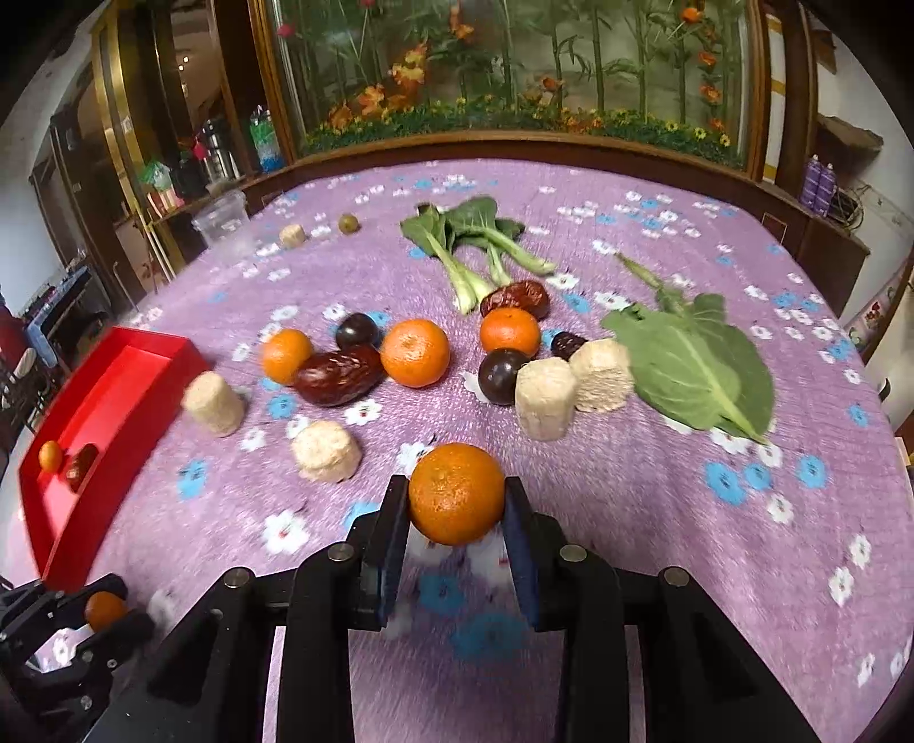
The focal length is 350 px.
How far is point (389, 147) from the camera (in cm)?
100.7
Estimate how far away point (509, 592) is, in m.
0.121
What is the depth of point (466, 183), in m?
0.448
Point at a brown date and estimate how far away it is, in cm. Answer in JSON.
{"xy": [328, 380], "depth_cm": 17.8}
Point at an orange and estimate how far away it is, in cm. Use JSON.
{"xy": [455, 483], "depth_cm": 10.6}
